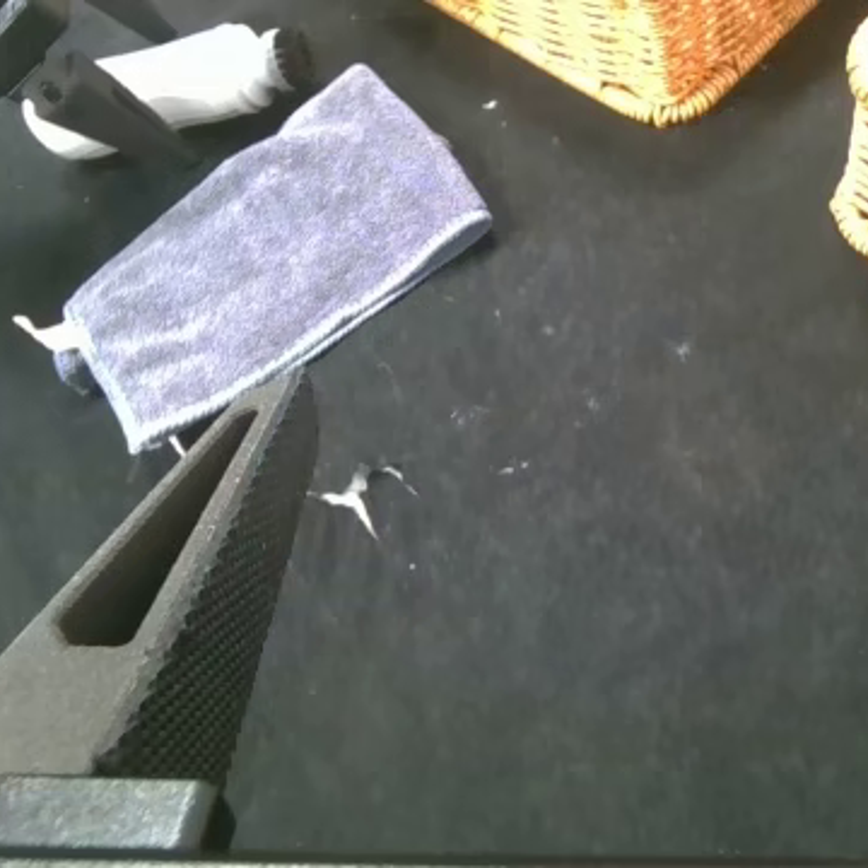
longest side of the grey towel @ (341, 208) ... 16.9 cm
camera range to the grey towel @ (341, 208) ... 32.1 cm
